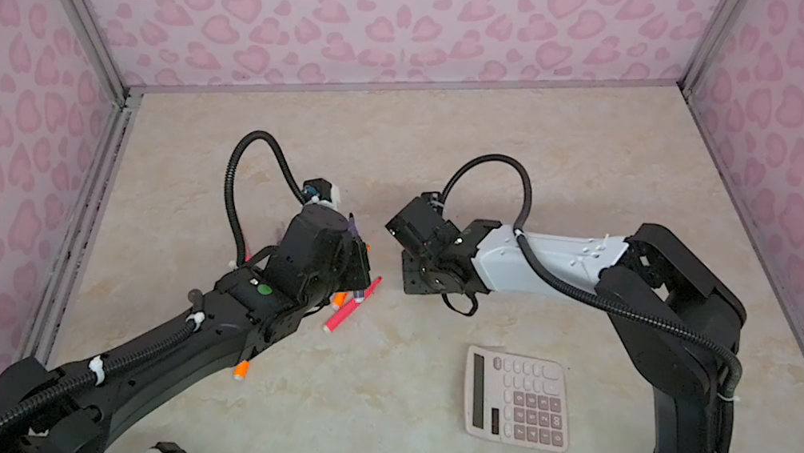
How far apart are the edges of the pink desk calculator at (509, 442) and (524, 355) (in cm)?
11.6
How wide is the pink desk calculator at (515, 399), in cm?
14.7
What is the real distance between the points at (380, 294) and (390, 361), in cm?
10.6
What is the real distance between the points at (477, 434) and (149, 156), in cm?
75.4
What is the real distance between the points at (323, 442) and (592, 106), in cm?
80.5
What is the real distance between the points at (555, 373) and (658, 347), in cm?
38.8
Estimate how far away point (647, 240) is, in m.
0.54
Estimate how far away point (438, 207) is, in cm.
86.8
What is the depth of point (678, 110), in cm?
120.7
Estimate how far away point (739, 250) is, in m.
1.00
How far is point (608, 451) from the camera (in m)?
0.81
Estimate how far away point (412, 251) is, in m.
0.78
